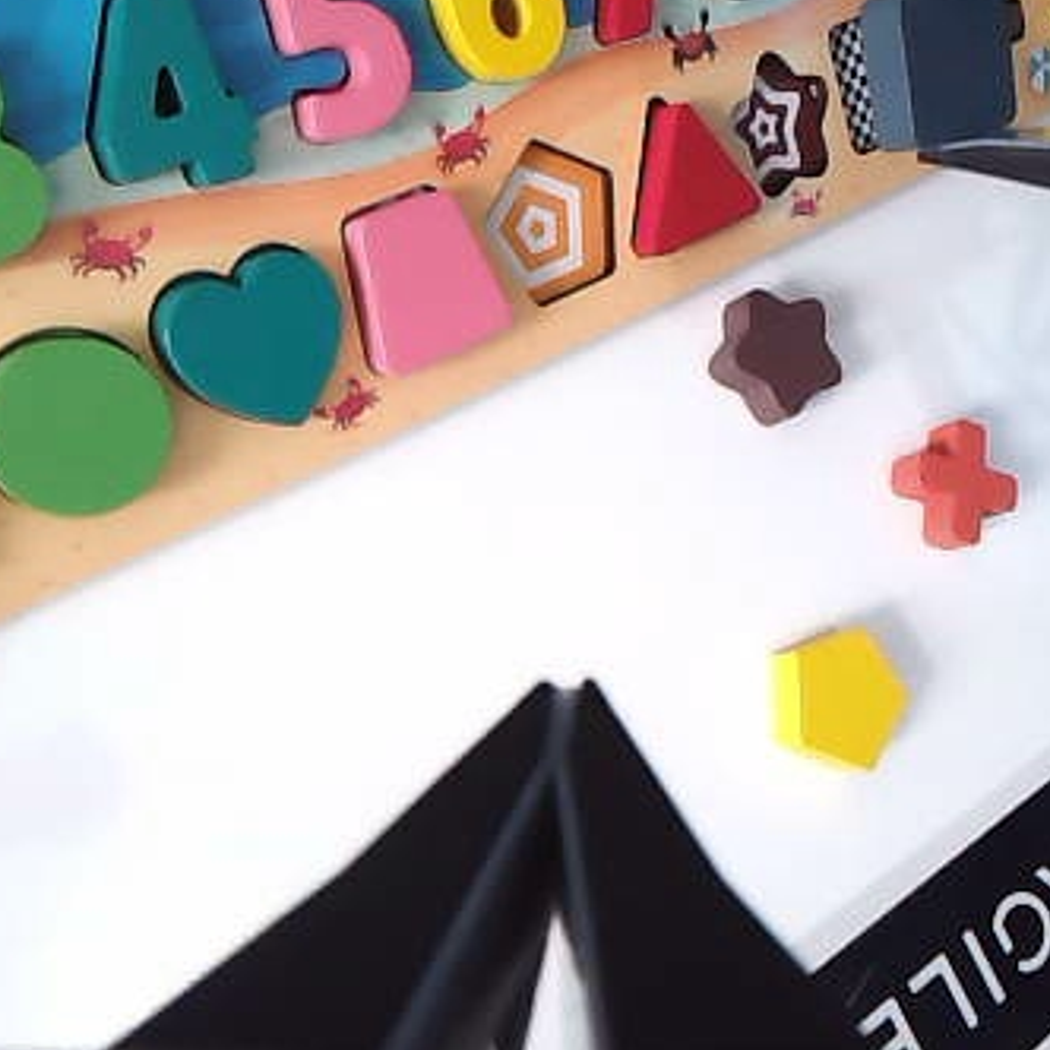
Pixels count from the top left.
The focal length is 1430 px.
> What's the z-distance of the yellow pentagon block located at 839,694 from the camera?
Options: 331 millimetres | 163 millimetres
331 millimetres
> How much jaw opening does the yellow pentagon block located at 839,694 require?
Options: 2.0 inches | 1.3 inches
1.3 inches
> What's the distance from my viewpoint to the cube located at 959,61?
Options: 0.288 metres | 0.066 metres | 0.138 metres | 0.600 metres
0.288 metres
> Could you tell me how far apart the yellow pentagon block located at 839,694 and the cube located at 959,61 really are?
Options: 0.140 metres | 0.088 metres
0.140 metres
